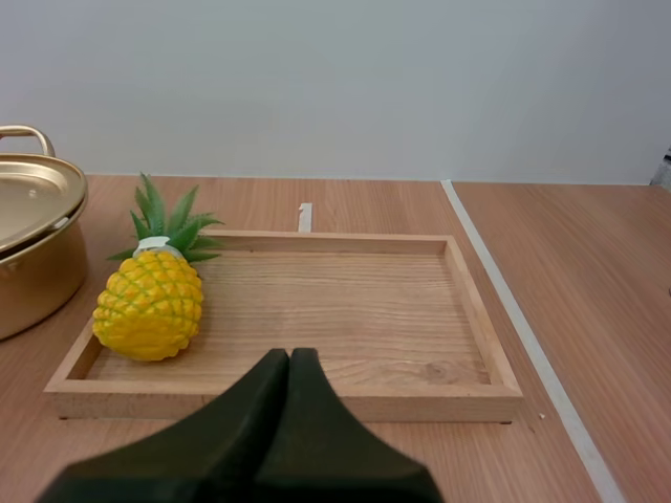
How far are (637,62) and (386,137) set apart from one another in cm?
26.5

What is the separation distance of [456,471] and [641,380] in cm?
14.8

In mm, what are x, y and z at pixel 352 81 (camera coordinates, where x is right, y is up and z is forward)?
(15, 179, 415)

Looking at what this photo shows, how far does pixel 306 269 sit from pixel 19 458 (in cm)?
20.7

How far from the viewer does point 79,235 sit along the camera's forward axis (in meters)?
0.298

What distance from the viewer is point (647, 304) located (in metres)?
0.323

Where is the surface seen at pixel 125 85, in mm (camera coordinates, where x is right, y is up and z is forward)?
(-217, 174, 410)

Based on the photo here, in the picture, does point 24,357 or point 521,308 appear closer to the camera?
point 24,357

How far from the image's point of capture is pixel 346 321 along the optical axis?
0.286 metres

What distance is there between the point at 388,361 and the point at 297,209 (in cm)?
21.4

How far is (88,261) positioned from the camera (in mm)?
342

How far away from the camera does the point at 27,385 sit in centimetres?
24.5

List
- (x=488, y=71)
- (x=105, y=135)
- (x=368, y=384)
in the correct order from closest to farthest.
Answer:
(x=368, y=384) → (x=488, y=71) → (x=105, y=135)

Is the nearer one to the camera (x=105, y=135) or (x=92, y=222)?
(x=92, y=222)

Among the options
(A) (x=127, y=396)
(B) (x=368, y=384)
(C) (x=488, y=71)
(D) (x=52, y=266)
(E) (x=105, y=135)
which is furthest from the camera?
(E) (x=105, y=135)

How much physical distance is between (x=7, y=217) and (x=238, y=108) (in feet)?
0.779

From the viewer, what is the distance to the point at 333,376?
248mm

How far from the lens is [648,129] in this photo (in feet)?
1.496

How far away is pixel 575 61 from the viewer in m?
0.409

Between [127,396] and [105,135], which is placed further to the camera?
[105,135]

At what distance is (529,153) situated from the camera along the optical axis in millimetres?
468

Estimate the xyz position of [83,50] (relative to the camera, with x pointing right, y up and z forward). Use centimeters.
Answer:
(-24.7, 19.9, 39.0)

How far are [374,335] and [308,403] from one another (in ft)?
0.652
